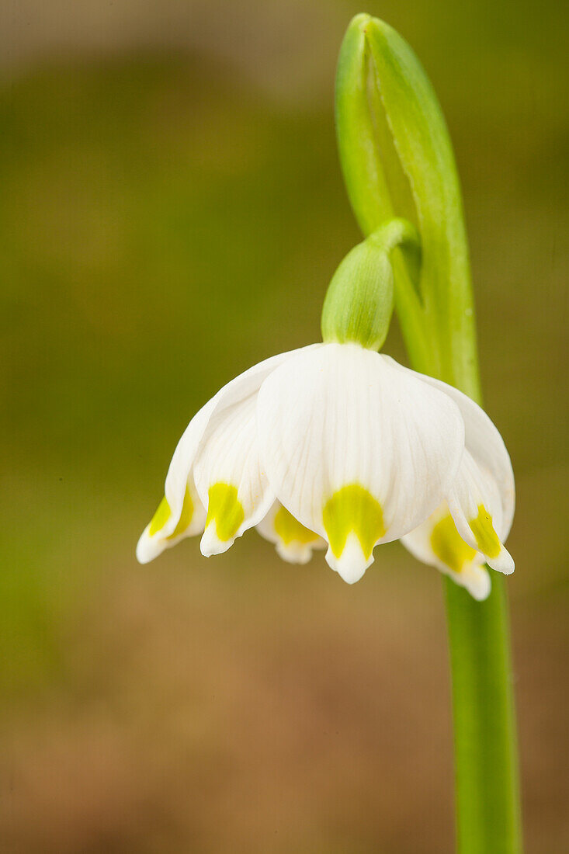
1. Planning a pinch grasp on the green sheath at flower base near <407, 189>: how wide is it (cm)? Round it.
It's about 1 cm across.
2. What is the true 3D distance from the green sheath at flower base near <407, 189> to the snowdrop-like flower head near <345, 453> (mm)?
Approximately 32 mm.
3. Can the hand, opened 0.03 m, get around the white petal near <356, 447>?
Yes.
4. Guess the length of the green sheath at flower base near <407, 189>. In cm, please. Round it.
4 cm end to end.
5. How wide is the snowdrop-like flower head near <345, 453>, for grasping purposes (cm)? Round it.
That'd be about 3 cm.
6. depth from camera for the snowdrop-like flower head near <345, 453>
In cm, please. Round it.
About 10 cm.
